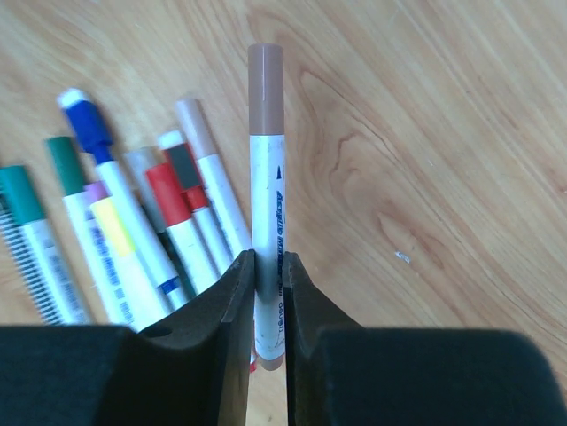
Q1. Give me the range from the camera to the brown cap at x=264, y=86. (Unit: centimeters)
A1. 12.6 cm

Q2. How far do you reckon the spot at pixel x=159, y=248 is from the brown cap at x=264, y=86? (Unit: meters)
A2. 0.101 m

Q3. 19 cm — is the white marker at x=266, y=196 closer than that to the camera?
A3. yes

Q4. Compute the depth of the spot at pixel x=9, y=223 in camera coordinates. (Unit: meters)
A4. 0.203 m

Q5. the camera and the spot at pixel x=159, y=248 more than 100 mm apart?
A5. yes

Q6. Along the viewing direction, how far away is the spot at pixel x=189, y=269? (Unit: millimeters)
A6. 198 mm

